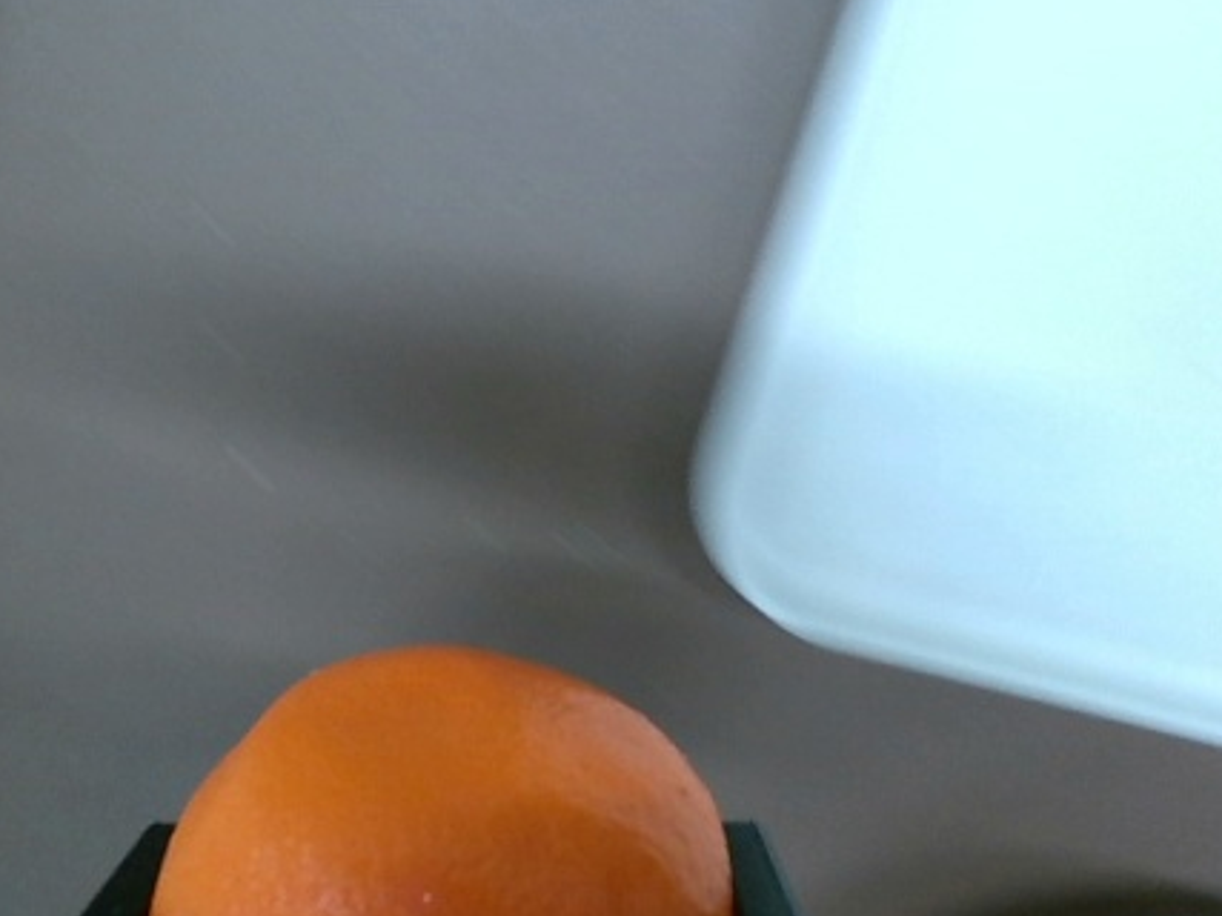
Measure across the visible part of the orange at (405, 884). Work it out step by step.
Real size: about 6.7 cm
Opposite edges: (158, 884), (728, 884)
Size in the image = 728 - 158 = 570 px
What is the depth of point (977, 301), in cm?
23.7
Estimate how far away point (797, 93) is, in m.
0.229
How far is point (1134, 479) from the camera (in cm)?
24.8
